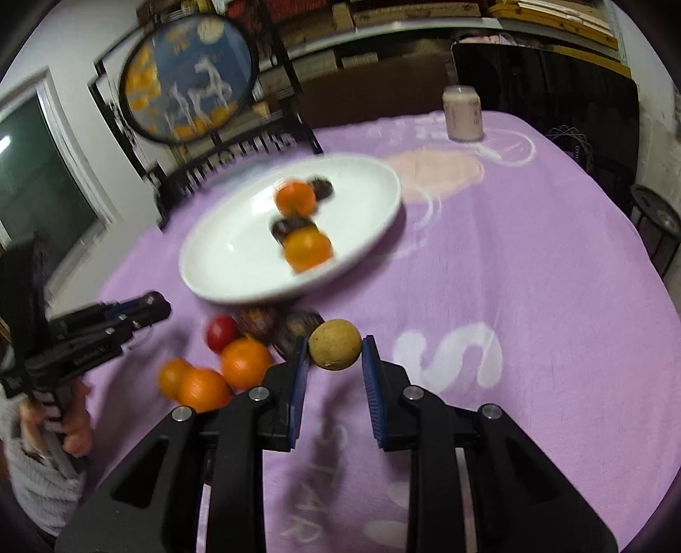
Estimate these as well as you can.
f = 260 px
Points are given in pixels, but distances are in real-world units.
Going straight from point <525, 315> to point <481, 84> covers 99.4 centimeters.
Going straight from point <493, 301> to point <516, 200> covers 13.7 centimeters.
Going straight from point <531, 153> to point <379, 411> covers 39.6 centimeters.
